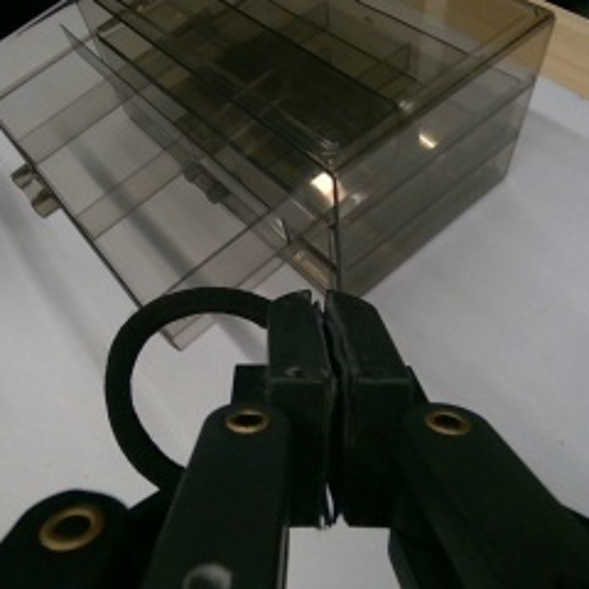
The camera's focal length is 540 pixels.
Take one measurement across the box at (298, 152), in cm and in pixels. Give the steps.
True size ≈ 26.4 cm
Opposite edges: (23, 152), (511, 152)
Apparent size = 511 - 23 = 488 px
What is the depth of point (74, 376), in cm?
29.6
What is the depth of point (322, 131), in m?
0.22
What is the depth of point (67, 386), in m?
0.29
